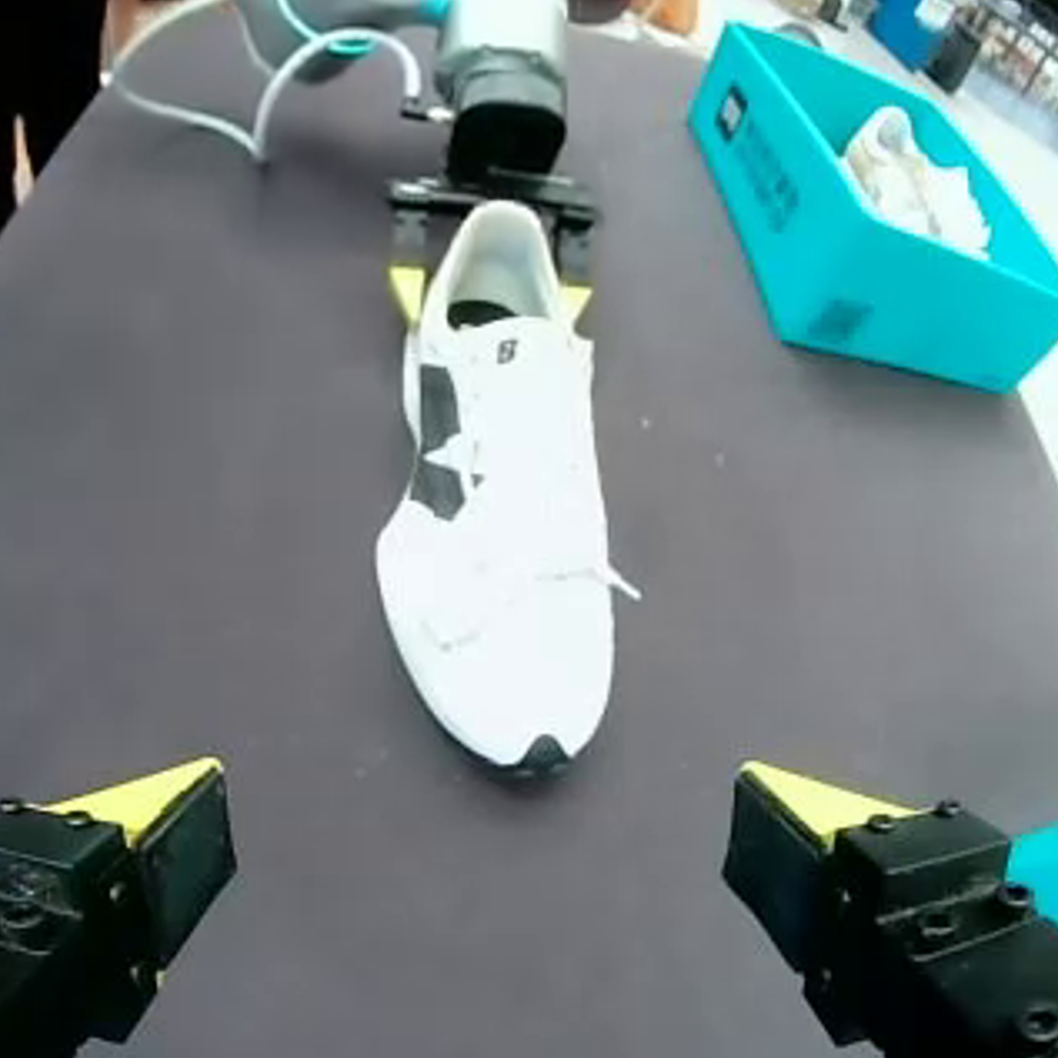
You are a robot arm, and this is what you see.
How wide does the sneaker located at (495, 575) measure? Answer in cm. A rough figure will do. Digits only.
10
